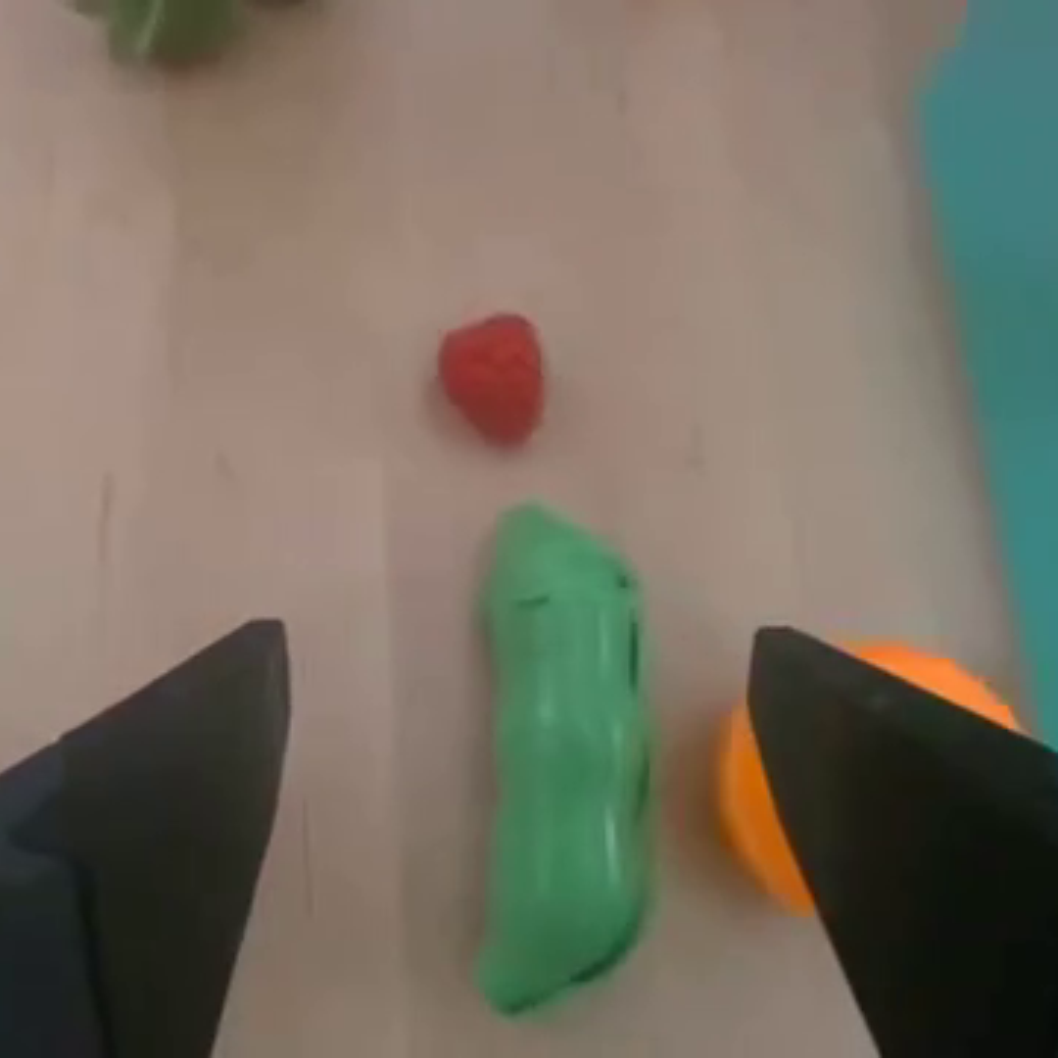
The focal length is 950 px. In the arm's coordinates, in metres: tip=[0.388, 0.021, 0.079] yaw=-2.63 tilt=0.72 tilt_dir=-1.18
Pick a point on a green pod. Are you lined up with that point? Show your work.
Green pod: at (571, 850)
Spot straight below the gripper: (440, 768)
Gap right in the picture ≈ 0.019 m
Gap up in the picture ≈ -0.017 m
Picture right, in the arm's axes = (cos(yaw), sin(yaw)) = (cos(-2.63), sin(-2.63)) = (-0.872, -0.490)
Picture up, in the arm's axes = (-sin(yaw), cos(yaw)) = (0.490, -0.872)
Move = gap right × picture right + gap up × picture up = 0.019 × (-0.872, -0.490) + (-0.017) × (0.490, -0.872) = (-0.025, 0.006) m
Goal = tip + move = (0.388, 0.021) + (-0.025, 0.006) = (0.363, 0.027) m
Length of the move = √((-0.025)² + 0.006²) = 0.026 m
Lined up (within 0.02 m)? 0.026 ≥ 0.02, so no
